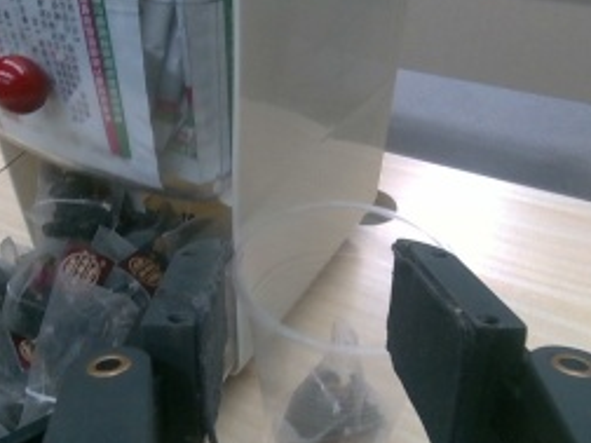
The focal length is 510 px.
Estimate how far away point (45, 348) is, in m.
0.194
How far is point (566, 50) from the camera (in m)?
1.260
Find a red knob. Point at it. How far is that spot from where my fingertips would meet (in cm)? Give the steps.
Where the fingertips would meet: pixel (302, 273), depth: about 11.2 cm
Red knob: pixel (17, 83), depth: about 15.0 cm
Ahead = object depth - fingertip depth = 15.0 - 11.2 = 3.8 cm
Right of the fingertips: about -8.1 cm
Down from the fingertips: about -5.4 cm
Straight-line distance = sqrt(ahead^2 + right^2 + down^2) = sqrt(3.8^2 + (-8.1)^2 + (-5.4)^2) = 10.5 cm
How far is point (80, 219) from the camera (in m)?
0.215
